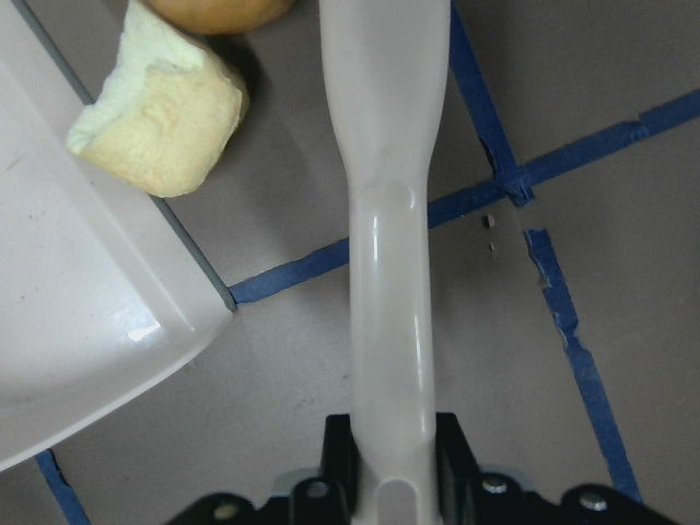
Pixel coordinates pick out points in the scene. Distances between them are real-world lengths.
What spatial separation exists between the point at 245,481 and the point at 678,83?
25.1 cm

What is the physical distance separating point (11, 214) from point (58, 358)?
0.215 feet

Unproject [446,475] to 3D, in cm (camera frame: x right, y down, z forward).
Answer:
(2.4, 5.5, 13.0)

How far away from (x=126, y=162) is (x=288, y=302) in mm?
85

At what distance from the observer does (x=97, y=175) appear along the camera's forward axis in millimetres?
214

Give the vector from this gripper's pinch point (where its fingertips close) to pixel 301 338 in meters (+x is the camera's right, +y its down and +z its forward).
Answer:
(-0.034, -0.024, 0.062)

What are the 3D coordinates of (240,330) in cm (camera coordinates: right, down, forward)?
(-4.9, 3.0, 22.2)

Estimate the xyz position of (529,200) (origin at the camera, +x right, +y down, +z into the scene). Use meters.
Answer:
(0.074, -0.026, 0.211)

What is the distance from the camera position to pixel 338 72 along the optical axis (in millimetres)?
149

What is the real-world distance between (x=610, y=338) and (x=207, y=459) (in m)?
0.19

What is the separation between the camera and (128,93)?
17.2 cm

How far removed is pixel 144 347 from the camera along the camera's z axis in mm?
224

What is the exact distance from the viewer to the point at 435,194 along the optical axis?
212 mm

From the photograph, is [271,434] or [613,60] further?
[271,434]

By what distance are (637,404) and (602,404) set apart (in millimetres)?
15

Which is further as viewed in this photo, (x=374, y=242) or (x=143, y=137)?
(x=143, y=137)

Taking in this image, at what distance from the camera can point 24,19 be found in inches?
8.10

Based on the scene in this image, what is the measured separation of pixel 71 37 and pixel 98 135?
64 mm

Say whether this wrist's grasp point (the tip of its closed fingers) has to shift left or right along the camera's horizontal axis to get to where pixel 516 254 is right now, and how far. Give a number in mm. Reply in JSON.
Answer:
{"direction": "right", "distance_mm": 58}

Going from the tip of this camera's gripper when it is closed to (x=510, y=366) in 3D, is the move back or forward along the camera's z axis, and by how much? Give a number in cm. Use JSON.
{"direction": "forward", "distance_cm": 6.2}

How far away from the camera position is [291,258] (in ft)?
0.71

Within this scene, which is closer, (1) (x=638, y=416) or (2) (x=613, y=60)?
(2) (x=613, y=60)

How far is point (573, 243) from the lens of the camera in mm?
214

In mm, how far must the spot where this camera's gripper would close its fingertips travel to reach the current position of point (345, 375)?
66

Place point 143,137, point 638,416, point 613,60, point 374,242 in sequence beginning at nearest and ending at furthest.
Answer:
point 374,242 → point 143,137 → point 613,60 → point 638,416

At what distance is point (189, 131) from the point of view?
0.570 ft

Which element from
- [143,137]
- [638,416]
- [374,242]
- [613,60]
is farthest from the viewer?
[638,416]
